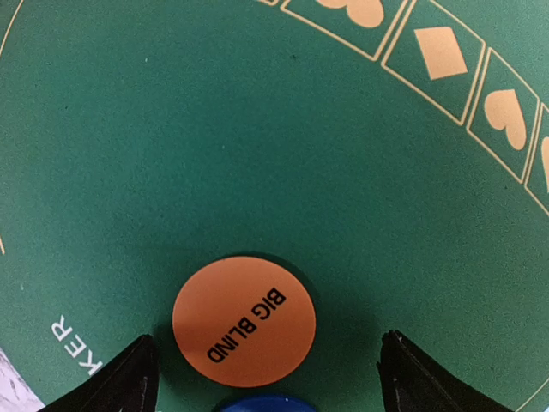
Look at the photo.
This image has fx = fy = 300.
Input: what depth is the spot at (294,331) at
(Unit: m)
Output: It's 0.094 metres away.
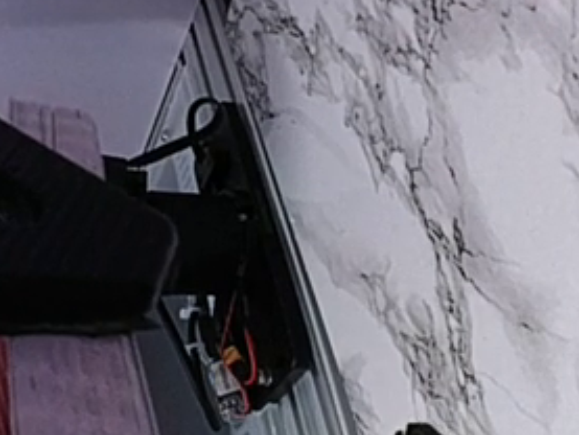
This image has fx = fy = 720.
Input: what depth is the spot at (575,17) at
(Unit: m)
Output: It's 0.223 metres away.
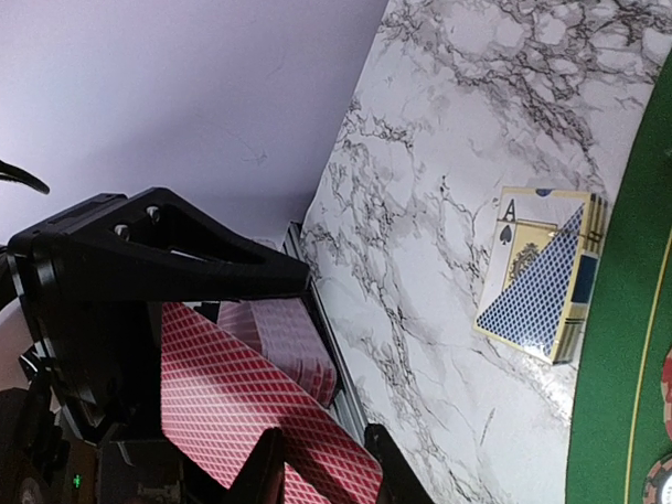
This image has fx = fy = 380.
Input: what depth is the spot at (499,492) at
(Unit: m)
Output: It's 0.195 metres away.
